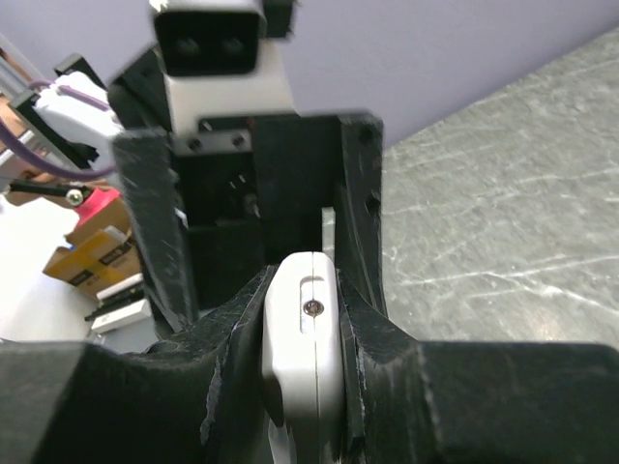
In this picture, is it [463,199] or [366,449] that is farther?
[463,199]

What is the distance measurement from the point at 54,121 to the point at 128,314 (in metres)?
0.473

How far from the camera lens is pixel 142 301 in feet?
2.489

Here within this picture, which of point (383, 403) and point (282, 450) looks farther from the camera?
point (282, 450)

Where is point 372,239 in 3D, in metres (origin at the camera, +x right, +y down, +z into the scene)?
(0.025, 0.004, 0.173)

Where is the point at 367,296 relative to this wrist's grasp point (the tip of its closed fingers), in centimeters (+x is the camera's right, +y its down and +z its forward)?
(2.7, 1.0, 1.4)

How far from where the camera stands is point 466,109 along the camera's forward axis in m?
0.659

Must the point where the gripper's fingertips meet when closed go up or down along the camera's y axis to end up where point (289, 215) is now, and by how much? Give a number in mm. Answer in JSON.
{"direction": "up", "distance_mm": 26}

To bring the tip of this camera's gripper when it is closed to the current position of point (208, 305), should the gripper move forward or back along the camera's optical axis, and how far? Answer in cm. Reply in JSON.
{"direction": "forward", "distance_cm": 3.0}

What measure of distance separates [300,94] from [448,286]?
41.6cm

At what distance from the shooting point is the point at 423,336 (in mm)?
424

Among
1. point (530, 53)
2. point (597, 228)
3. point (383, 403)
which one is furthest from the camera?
point (530, 53)

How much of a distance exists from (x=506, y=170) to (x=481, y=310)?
8.63 inches

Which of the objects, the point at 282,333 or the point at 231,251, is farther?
the point at 231,251

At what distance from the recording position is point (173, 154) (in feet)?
0.534

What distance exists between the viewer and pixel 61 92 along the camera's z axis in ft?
1.258

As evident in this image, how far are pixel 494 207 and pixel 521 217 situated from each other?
39 millimetres

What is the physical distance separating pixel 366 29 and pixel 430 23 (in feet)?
0.348

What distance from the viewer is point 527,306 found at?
1.264 feet

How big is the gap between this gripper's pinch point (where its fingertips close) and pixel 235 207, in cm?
5.7

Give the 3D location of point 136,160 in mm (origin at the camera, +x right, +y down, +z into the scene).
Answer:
(-71, -27, 150)

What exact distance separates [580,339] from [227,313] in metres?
0.367

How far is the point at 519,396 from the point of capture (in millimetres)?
30

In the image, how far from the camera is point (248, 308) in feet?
0.326

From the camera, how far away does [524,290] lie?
0.398m

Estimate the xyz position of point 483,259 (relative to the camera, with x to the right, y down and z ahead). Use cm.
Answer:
(19.7, 3.5, 44.8)

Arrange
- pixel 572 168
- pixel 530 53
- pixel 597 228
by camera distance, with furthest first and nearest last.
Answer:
pixel 530 53
pixel 572 168
pixel 597 228
